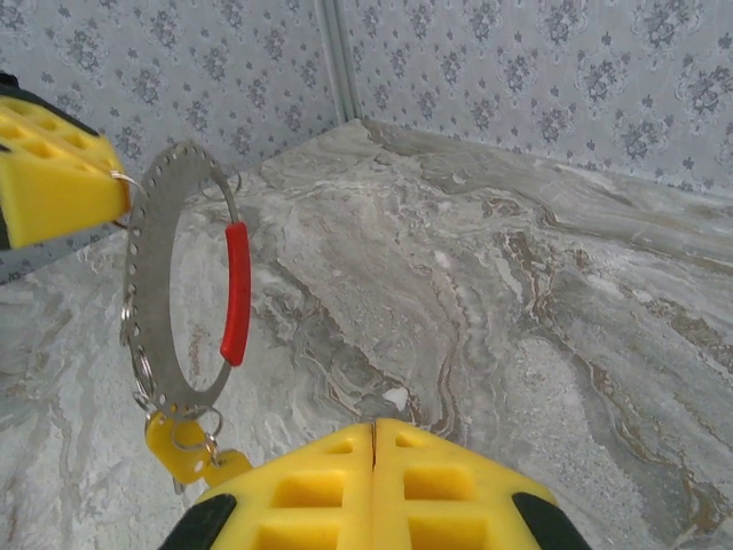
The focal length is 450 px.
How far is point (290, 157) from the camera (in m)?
0.77
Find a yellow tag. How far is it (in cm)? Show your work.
Pixel: (233, 464)
Opposite edges: (204, 476), (244, 456)
Apparent size = √((244 − 204)² + (476 − 456)²) = 45 px
True size ≈ 2.3 cm
Depth = focal length × true size / apparent size = 450 × 2.3 / 45 = 23.0 cm
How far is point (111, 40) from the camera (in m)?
0.62
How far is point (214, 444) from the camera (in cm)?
21.9
